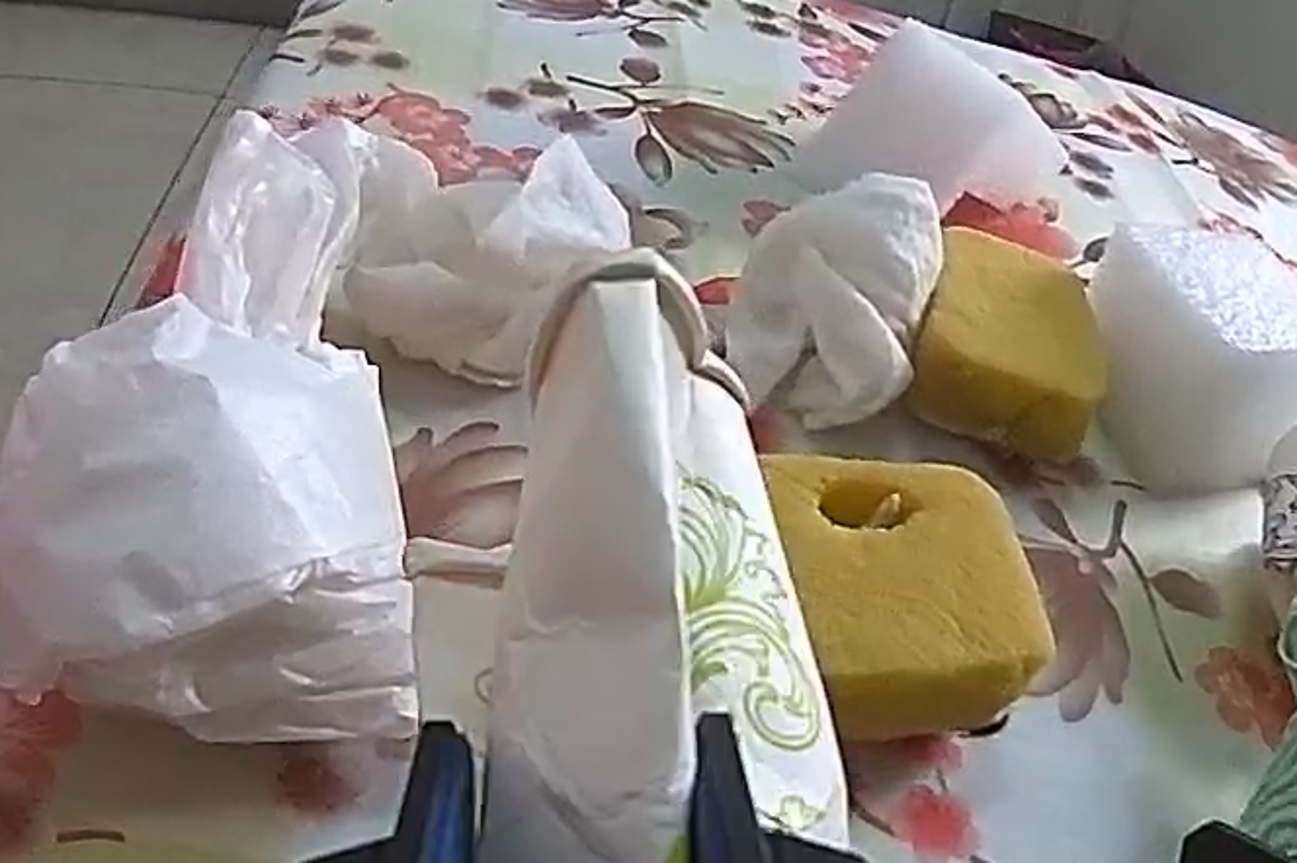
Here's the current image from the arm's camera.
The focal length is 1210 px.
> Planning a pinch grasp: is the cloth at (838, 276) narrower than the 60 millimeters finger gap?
yes
